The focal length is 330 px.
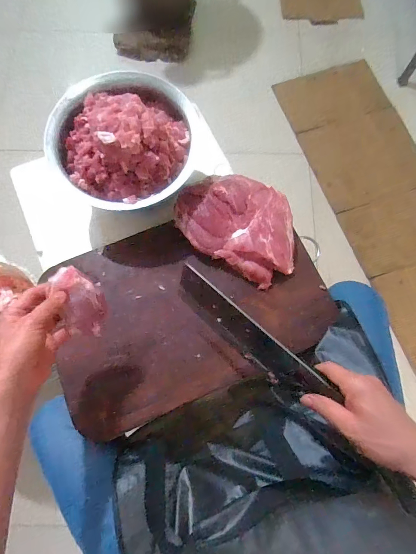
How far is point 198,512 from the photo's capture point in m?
0.435

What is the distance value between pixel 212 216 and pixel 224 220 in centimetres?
2.3

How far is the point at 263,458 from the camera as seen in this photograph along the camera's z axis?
0.486 metres

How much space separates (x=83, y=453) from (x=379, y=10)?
214.1 cm

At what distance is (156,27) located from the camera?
131.9 cm

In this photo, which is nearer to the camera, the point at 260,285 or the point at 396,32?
the point at 260,285

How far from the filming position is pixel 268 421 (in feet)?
1.715

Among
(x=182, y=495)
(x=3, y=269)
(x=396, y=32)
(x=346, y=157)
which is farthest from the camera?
(x=396, y=32)

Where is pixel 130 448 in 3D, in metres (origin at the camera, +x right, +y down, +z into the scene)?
(-0.124, 0.275, 0.528)

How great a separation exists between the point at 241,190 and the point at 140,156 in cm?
18.5

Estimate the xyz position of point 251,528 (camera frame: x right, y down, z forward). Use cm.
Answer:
(4.5, 25.7, 33.6)

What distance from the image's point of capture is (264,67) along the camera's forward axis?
4.549 feet

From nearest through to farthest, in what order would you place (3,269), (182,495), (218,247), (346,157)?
(182,495)
(218,247)
(3,269)
(346,157)

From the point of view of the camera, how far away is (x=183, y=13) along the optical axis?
132.4 centimetres

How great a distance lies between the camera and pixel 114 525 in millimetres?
469

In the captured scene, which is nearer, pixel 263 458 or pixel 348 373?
pixel 348 373

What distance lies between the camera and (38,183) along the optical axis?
69.6 cm

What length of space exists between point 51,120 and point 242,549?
2.230ft

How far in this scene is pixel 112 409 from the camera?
55.2 centimetres

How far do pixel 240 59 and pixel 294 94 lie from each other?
0.967 feet

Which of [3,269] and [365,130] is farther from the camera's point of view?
[365,130]

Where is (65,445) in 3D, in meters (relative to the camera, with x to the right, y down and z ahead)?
(-0.240, 0.284, 0.556)

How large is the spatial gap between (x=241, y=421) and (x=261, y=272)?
0.252 m
